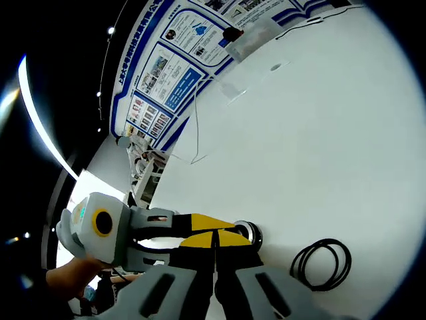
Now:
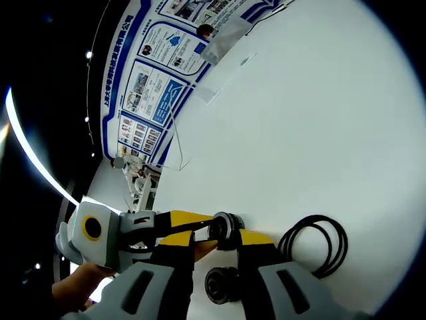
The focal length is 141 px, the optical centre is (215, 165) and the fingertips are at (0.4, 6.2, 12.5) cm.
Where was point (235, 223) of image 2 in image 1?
[256, 234]
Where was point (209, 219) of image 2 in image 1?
[230, 227]
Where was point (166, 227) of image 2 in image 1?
[184, 229]
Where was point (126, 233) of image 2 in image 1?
[137, 228]
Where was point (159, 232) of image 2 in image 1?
[175, 232]
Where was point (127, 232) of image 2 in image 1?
[138, 228]
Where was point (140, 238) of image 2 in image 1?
[151, 235]
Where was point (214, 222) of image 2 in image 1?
[235, 229]
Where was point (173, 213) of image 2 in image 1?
[194, 216]
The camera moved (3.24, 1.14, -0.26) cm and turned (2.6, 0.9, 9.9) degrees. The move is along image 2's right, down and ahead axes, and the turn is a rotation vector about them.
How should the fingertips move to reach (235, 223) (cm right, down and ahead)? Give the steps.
In image 1: (256, 234)
Lens distortion: too large to triangulate
Estimated depth ≈ 12.7 cm
Right of the camera ≈ 1.9 cm
Down from the camera ≈ 5.6 cm
Offset = (right, down, depth) − fingertips = (1.9, 5.6, 12.7) − (0.4, 6.2, 12.5) = (1.5, -0.6, 0.2) cm
Would the fingertips close on that exact spot? yes
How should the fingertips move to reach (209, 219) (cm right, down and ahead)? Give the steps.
In image 1: (230, 227)
Lens distortion: too large to triangulate
Estimated depth ≈ 14.1 cm
Right of the camera ≈ -0.7 cm
Down from the camera ≈ 5.7 cm
Offset = (right, down, depth) − fingertips = (-0.7, 5.7, 14.1) − (0.4, 6.2, 12.5) = (-1.1, -0.5, 1.6) cm
Would the fingertips close on that exact spot? no
